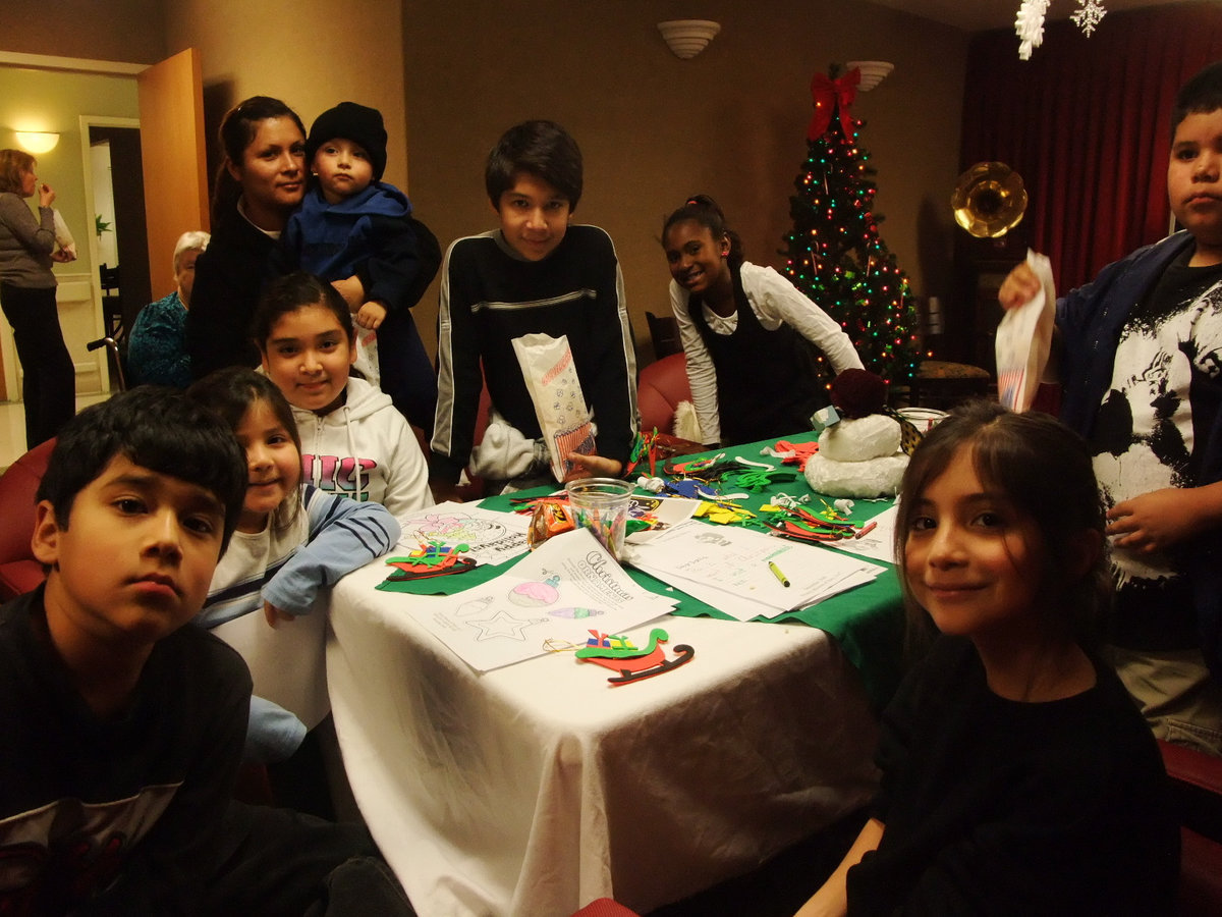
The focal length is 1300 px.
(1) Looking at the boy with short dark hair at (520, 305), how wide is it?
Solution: About 0.34m.
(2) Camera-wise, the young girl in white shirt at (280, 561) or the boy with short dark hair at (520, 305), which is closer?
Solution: The young girl in white shirt.
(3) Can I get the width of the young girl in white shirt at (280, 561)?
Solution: About 0.26m.
